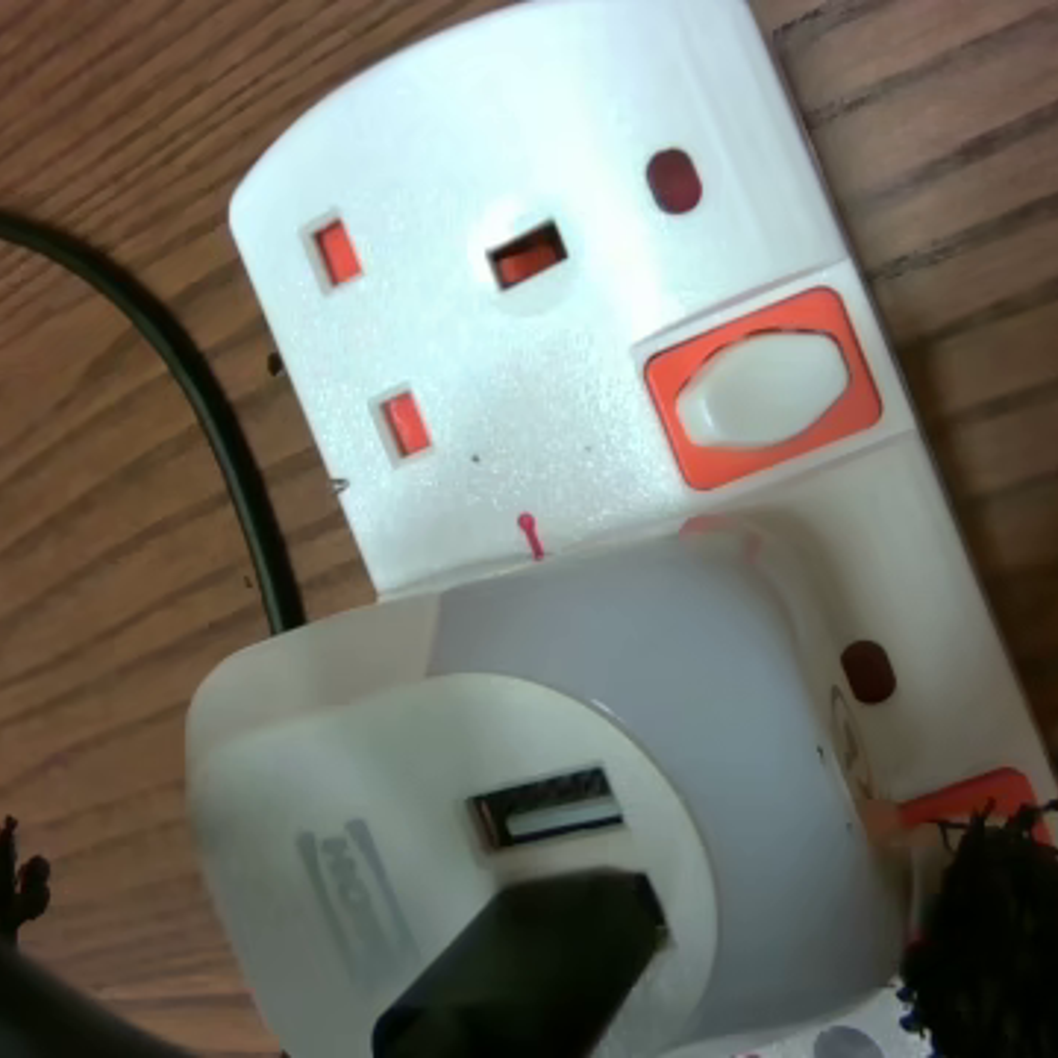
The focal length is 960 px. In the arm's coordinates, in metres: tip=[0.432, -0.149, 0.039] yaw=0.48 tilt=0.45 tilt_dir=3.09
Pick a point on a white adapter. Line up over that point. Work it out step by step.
White adapter: at (521, 739)
Where the gripper would land: (480, 875)
Gap right in the picture ≈ 0.009 m
Gap up in the picture ≈ 0.021 m
Picture right, in the arm's axes = (cos(yaw), sin(yaw)) = (cos(0.48), sin(0.48)) = (0.887, 0.462)
Picture up, in the arm's axes = (-sin(yaw), cos(yaw)) = (-0.462, 0.887)
Move = gap right × picture right + gap up × picture up = 0.009 × (0.887, 0.462) + 0.021 × (-0.462, 0.887) = (-0.002, 0.023) m
Goal = tip + move = (0.432, -0.149) + (-0.002, 0.023) = (0.430, -0.126) m
Length of the move = √((-0.002)² + 0.023²) = 0.023 m
Lined up already (within 0.02 m)? 0.023 ≥ 0.02, so no
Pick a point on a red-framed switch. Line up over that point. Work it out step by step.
Red-framed switch: at (756, 398)
Where the gripper would land: (480, 875)
Gap right in the picture ≈ 0.021 m
Gap up in the picture ≈ 0.047 m
Picture right, in the arm's axes = (cos(yaw), sin(yaw)) = (cos(0.48), sin(0.48)) = (0.887, 0.462)
Picture up, in the arm's axes = (-sin(yaw), cos(yaw)) = (-0.462, 0.887)
Move = gap right × picture right + gap up × picture up = 0.021 × (0.887, 0.462) + 0.047 × (-0.462, 0.887) = (-0.003, 0.051) m
Goal = tip + move = (0.432, -0.149) + (-0.003, 0.051) = (0.429, -0.098) m
Length of the move = √((-0.003)² + 0.051²) = 0.051 m
Lined up already (within 0.02 m)? 0.051 ≥ 0.02, so no
